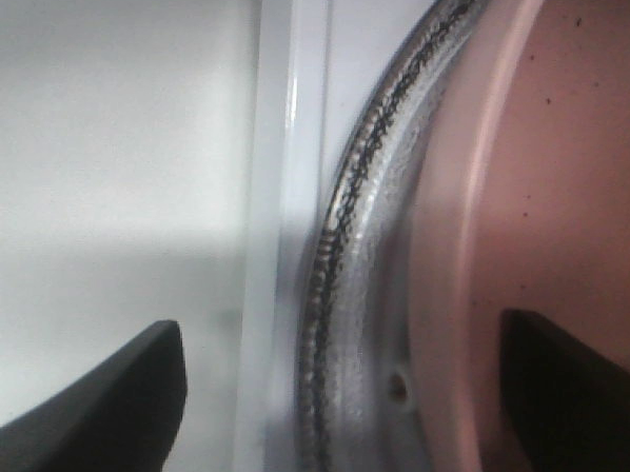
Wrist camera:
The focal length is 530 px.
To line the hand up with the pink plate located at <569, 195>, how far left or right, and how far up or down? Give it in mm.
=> 57 millimetres right, 31 millimetres up
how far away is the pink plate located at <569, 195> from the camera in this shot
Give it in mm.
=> 129 millimetres
